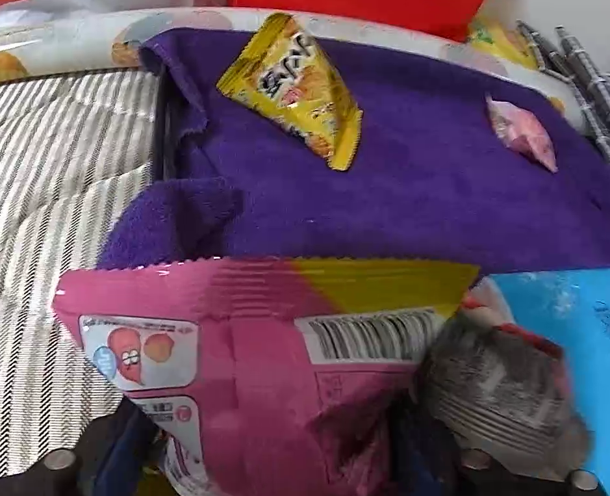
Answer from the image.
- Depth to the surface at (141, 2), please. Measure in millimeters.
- around 240 millimeters
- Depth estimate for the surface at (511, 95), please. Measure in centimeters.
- around 30.4 centimeters
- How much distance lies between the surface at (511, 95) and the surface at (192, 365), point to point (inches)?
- around 13.7 inches
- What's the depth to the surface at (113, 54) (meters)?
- around 0.228 meters
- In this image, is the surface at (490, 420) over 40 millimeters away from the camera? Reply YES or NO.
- YES
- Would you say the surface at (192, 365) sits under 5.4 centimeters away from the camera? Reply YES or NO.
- NO
